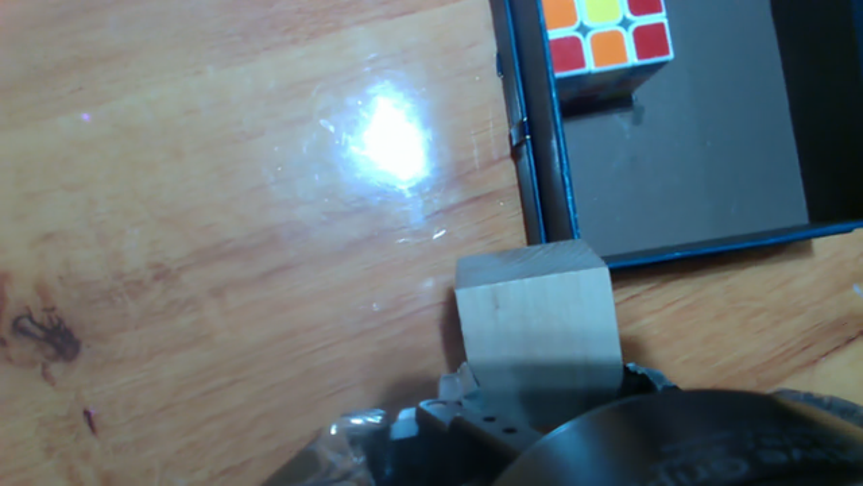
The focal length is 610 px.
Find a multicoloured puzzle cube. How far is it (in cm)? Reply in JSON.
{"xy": [610, 35], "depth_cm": 26.0}
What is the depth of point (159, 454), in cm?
30.1
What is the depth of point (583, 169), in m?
0.32
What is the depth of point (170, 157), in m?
0.30
